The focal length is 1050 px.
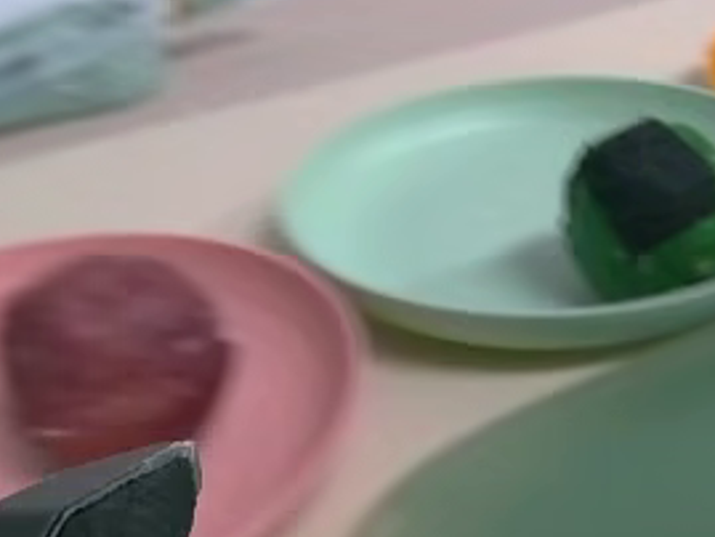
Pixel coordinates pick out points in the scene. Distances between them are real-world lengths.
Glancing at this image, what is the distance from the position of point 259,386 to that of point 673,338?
0.126 metres

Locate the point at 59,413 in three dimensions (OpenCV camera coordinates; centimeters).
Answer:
(-7.6, 3.8, 27.6)

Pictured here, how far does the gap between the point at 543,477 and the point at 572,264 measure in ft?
0.376

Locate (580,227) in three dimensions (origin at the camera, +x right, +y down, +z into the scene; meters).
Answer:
(0.071, -0.013, 0.333)

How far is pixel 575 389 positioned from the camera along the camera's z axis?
0.297 m

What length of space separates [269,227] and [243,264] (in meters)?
0.067

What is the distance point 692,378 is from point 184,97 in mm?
371

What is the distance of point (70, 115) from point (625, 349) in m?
0.373

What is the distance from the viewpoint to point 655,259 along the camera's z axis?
1.037 ft

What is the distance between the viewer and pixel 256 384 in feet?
1.023

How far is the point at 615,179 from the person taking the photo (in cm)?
32.4

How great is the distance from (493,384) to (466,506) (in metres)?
0.056

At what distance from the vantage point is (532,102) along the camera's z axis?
18.38 inches

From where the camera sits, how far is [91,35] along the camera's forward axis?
24.79 inches

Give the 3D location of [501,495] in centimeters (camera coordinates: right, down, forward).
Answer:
(3.6, 5.7, 25.8)

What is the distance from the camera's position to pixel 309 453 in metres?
0.274

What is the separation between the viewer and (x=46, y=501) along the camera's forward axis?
79mm

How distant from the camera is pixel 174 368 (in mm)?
282
